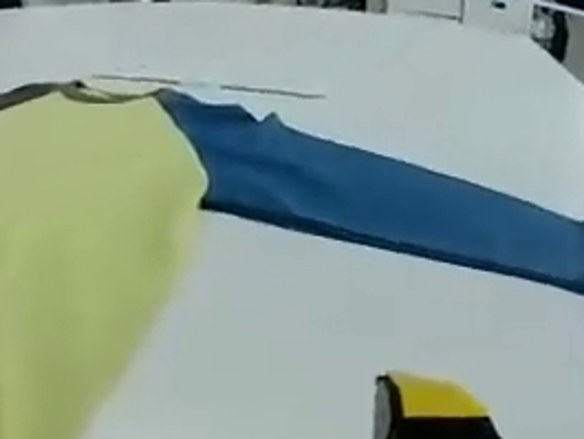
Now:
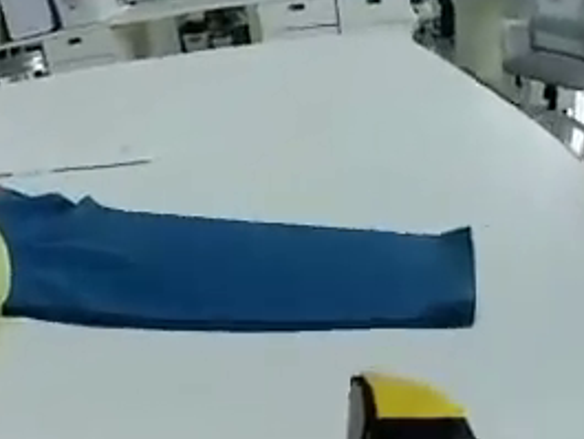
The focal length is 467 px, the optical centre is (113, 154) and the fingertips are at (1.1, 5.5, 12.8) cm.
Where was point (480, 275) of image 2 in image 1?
out of view
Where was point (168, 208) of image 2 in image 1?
[349, 141]
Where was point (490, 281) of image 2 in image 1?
out of view
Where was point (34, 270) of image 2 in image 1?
[229, 171]
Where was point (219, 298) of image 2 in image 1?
[410, 228]
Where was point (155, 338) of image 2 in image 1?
[354, 251]
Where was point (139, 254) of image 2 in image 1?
[331, 176]
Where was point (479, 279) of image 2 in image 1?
out of view
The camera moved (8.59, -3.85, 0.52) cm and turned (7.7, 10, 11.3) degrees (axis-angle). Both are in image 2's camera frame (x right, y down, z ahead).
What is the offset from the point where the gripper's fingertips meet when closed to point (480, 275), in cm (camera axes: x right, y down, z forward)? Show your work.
Same point in image 1: out of view, so can't triangulate
Estimated depth ≈ 20.7 cm
Right of the camera ≈ 21.9 cm
Down from the camera ≈ 7.2 cm
Offset = (right, down, depth) - fingertips = (21.9, 7.2, 20.7) - (1.1, 5.5, 12.8) = (20.8, 1.7, 7.9) cm
Between the fingers? no
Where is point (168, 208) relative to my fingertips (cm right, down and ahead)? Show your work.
Same point in image 1: (349, 141)
Lens distortion: too large to triangulate
Estimated depth ≈ 38.9 cm
Right of the camera = (x - centre x) × depth / focal length = (168 - 113) × 38.9 / 467 = 4.6 cm
Down from the camera = (y - centre y) × depth / focal length = (208 - 154) × 38.9 / 467 = 4.5 cm
Offset = (right, down, depth) - fingertips = (4.6, 4.5, 38.9) - (1.1, 5.5, 12.8) = (3.5, -1.0, 26.1) cm
Between the fingers? no
